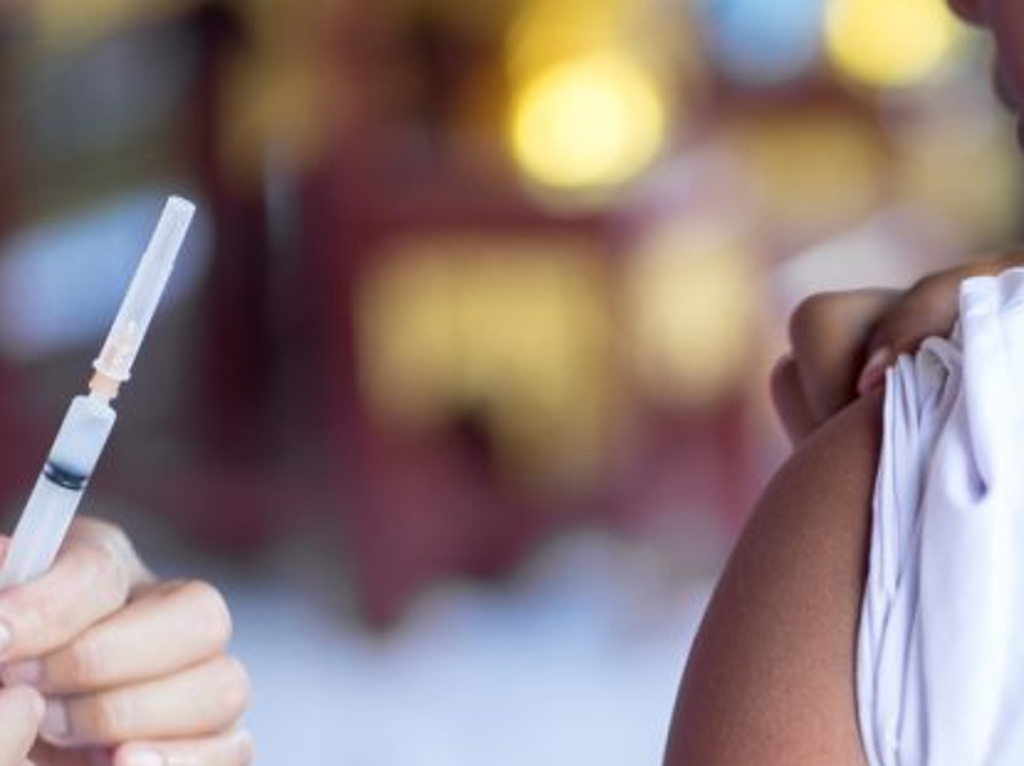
distance from camera to the syringe barrel: 76 cm.
distance from camera to the clear needle cap: 73 cm.
distance from camera to the spot at (948,685): 65 cm.
distance from camera to the spot at (876,589): 66 cm.
